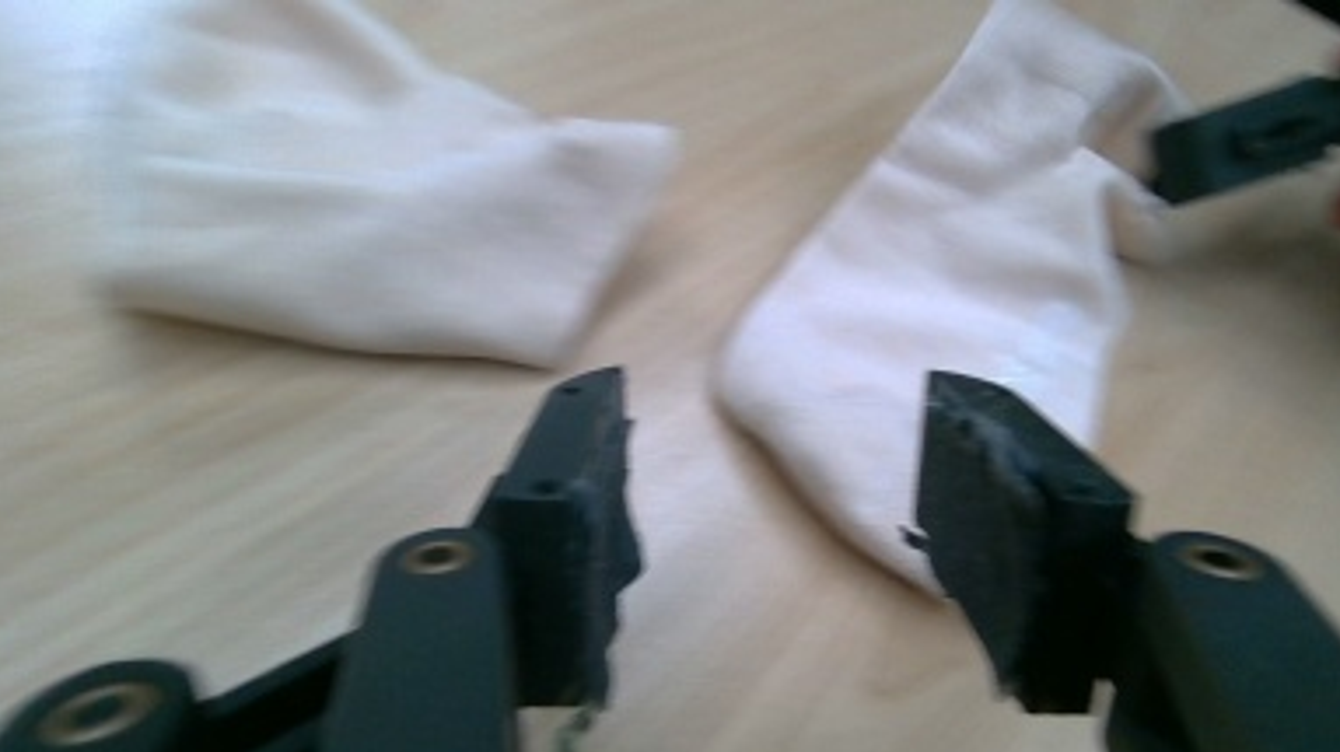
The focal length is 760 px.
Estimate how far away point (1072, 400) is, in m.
0.188
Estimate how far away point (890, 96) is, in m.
0.257
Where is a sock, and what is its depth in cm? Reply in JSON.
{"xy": [949, 274], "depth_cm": 20.2}
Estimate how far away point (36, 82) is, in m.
0.174
